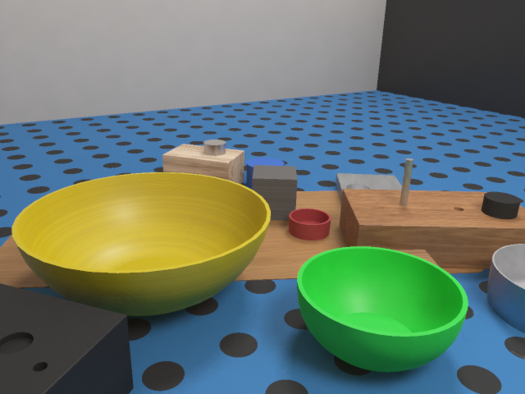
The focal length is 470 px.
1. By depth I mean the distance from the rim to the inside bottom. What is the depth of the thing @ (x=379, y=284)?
0.044 m
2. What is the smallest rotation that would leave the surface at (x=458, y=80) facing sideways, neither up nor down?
0 degrees
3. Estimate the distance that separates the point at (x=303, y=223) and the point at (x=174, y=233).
0.128 m
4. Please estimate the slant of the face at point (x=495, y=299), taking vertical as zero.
6 degrees
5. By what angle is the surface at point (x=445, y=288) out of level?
84 degrees
